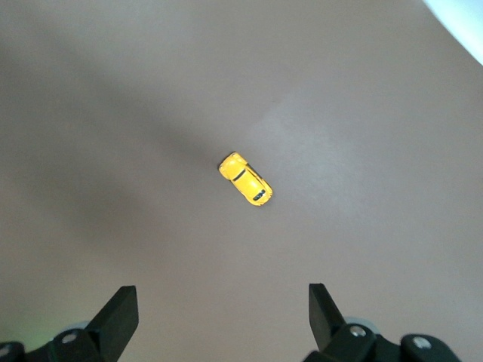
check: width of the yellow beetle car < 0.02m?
no
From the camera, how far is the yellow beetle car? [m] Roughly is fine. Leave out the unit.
0.50
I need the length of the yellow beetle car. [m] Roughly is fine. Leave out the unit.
0.11
